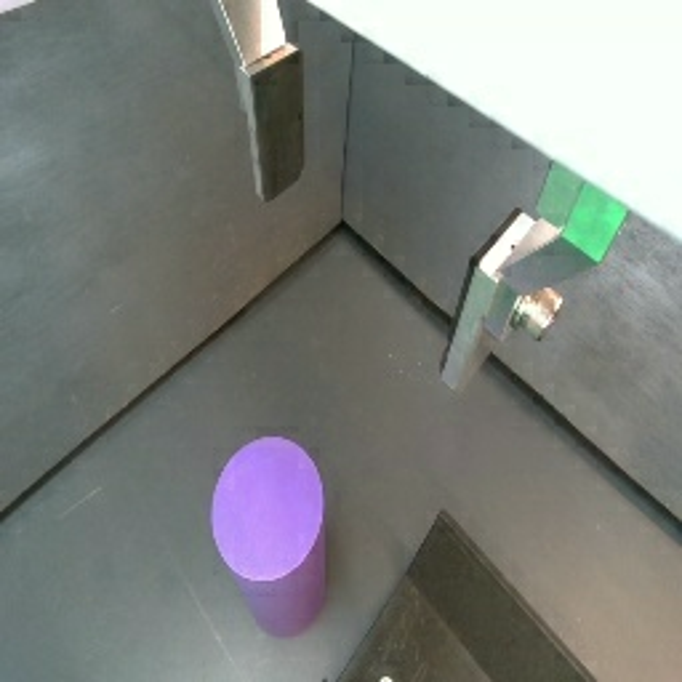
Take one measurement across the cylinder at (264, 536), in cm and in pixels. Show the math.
Real size ≈ 4.7 cm
Opposite edges: (214, 536), (323, 536)
Apparent size = 323 - 214 = 109 px
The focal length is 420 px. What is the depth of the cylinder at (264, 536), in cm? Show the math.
Distance from the camera = focal length * real size / apparent size = 420 * 4.7 / 109 = 18.1 cm
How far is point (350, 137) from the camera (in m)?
0.369
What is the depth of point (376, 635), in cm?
24.5
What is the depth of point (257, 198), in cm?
33.3
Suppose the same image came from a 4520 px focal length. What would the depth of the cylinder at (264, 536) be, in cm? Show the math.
Distance from the camera = focal length * real size / apparent size = 4520 * 4.7 / 109 = 194.9 cm
